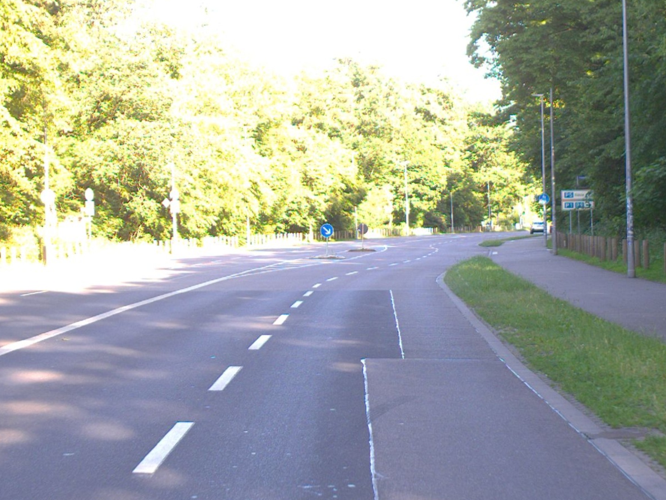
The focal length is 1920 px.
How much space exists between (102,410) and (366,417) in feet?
7.37

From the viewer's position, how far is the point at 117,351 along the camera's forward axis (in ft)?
77.3

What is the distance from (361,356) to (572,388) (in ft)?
15.6

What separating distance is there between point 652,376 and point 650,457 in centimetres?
564

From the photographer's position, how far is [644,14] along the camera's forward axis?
184 feet

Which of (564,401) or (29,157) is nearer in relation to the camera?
(564,401)

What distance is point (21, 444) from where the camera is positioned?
13718 millimetres

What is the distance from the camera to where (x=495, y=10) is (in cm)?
6787

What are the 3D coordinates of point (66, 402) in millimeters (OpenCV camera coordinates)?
(-2342, 1332, 16877)

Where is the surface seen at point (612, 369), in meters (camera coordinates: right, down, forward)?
(2.87, 1.22, 19.72)

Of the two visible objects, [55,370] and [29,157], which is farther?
[29,157]

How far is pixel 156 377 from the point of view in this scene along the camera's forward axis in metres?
19.8

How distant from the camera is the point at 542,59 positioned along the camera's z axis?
2582 inches

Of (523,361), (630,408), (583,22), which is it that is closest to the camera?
(630,408)

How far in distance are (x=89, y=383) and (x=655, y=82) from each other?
39302 millimetres

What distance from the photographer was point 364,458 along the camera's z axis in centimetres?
1285

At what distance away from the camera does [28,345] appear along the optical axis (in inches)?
975

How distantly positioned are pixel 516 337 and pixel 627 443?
13.0 metres

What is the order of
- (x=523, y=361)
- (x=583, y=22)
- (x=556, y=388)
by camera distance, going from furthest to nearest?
(x=583, y=22), (x=523, y=361), (x=556, y=388)

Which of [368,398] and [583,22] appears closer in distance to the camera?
[368,398]

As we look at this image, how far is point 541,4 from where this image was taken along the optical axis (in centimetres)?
6856

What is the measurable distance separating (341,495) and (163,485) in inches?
42.9

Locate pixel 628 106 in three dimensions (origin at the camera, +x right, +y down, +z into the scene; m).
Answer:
(8.66, -4.18, 56.16)
